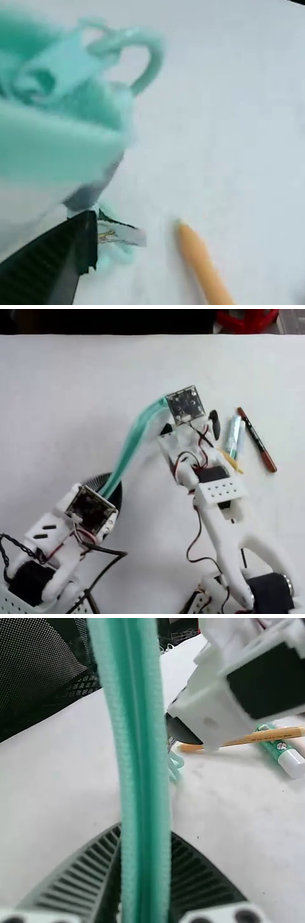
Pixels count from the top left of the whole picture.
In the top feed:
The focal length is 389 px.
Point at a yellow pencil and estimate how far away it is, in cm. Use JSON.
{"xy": [215, 296], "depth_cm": 19.5}
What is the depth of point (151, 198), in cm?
22.4
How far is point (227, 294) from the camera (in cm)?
19.7
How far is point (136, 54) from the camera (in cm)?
27.0
